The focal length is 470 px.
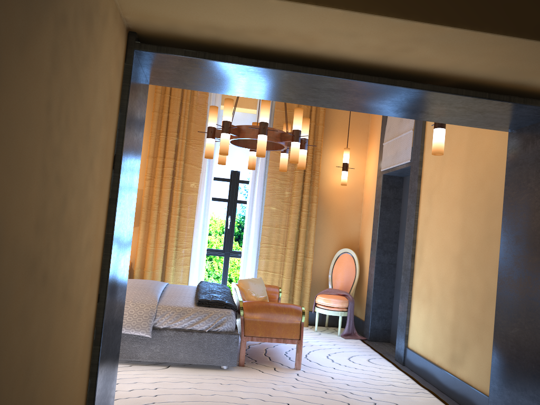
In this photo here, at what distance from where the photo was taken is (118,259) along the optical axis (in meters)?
2.51

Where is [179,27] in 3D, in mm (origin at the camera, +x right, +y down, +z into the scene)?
(-435, -891, 2250)

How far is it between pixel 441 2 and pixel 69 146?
161cm

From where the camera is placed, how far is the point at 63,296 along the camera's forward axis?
1714 mm

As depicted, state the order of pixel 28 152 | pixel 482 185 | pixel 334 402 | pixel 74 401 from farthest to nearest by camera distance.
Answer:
pixel 482 185
pixel 334 402
pixel 74 401
pixel 28 152

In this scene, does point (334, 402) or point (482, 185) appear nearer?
point (334, 402)

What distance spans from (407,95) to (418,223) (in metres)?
2.58

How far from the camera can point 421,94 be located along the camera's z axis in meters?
2.62

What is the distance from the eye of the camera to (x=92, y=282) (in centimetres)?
214

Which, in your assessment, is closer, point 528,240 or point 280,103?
point 528,240

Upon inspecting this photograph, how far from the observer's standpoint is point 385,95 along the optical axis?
2701 millimetres

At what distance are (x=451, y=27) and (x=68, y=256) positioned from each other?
181 cm

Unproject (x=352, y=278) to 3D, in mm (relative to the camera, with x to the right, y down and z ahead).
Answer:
(1149, 924, 6511)

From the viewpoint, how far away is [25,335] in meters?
1.38

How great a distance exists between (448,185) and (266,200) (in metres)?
2.75

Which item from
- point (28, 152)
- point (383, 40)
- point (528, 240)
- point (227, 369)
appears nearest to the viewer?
point (28, 152)

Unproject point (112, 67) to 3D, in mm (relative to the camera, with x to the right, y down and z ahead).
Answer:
(-710, -650, 2101)

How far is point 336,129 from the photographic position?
6.87m

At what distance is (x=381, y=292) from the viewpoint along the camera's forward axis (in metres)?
6.04

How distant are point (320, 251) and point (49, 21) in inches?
226

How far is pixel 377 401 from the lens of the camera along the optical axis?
12.2 ft

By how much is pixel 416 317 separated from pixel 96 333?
11.5 ft

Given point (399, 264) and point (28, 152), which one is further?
point (399, 264)
